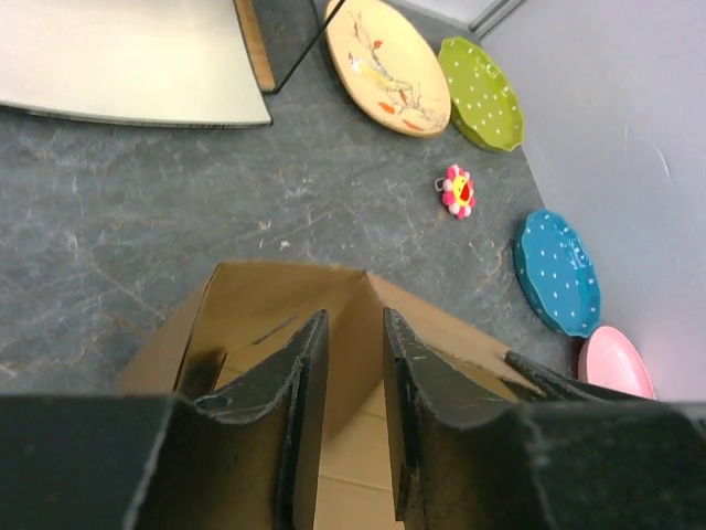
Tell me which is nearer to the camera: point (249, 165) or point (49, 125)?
point (49, 125)

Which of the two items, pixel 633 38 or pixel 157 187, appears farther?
pixel 633 38

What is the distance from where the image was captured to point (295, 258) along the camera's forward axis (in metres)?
0.389

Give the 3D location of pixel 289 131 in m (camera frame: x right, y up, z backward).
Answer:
(-0.070, 0.134, -0.432)

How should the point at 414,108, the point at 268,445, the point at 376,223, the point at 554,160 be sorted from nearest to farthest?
the point at 268,445 < the point at 376,223 < the point at 414,108 < the point at 554,160

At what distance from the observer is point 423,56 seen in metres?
0.585

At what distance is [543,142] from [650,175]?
173 mm

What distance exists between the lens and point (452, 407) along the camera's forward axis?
0.230ft

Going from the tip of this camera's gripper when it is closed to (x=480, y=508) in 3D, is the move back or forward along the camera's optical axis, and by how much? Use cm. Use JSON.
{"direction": "back", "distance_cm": 10.6}

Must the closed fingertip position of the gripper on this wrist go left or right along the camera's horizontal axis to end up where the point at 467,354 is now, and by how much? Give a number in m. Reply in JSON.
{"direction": "right", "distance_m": 0.044}

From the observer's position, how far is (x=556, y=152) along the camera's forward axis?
717 mm

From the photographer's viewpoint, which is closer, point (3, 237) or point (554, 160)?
point (3, 237)

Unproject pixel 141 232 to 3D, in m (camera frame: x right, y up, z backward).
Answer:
(-0.160, 0.025, -0.317)

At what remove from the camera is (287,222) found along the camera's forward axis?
15.60 inches

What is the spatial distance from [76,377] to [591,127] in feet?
2.407

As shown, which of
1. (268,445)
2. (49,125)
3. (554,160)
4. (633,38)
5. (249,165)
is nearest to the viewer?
(268,445)

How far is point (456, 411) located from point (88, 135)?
13.74 inches

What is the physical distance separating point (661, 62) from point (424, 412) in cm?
73.6

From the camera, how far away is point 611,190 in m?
0.662

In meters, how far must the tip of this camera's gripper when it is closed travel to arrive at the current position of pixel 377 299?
0.032

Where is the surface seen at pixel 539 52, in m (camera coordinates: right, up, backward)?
(0.302, 0.357, -0.716)

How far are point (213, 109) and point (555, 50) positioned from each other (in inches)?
23.79

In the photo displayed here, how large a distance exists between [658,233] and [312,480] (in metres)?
0.691

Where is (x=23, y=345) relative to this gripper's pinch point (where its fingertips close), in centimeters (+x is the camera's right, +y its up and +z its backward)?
(-20.0, -2.9, -10.7)

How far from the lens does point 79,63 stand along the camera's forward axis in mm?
297

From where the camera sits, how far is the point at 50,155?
29.6 centimetres

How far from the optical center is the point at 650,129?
615 millimetres
